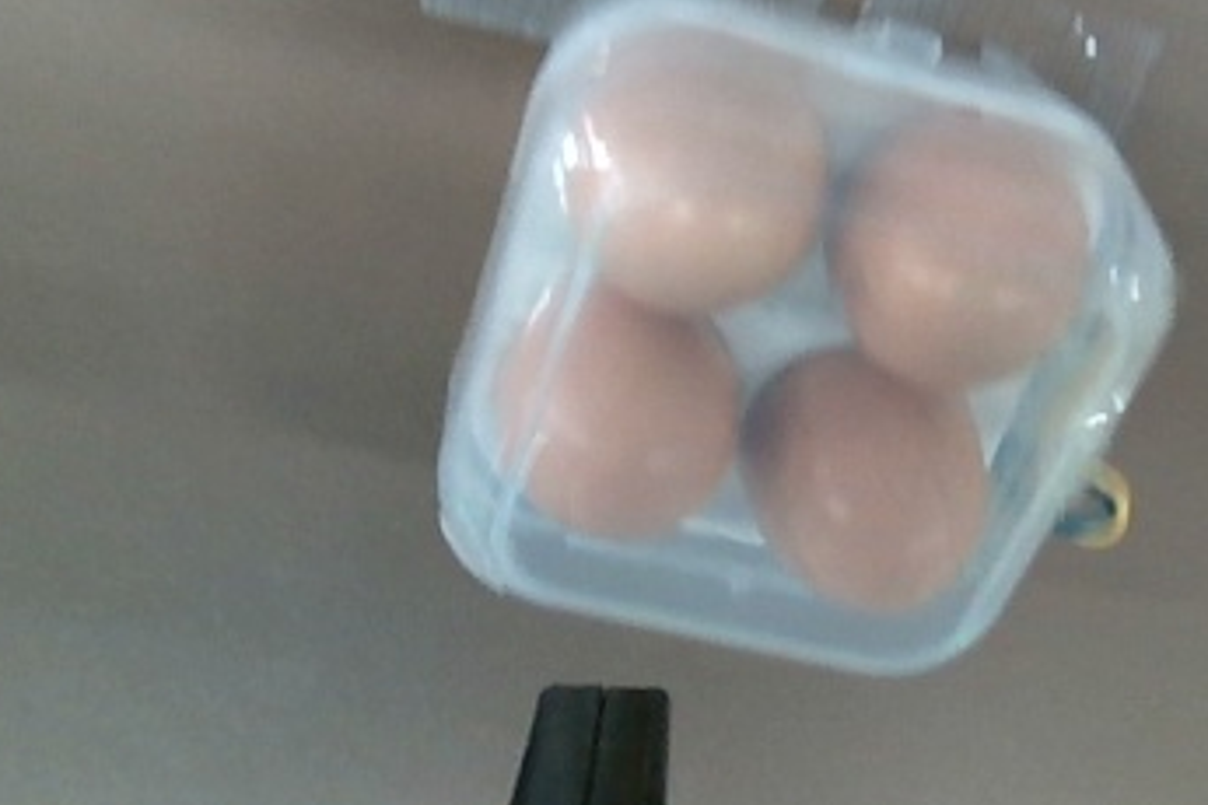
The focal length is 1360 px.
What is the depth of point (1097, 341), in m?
0.268
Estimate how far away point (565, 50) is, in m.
0.223
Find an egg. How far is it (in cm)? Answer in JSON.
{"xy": [866, 470], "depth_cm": 22.9}
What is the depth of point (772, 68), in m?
0.221
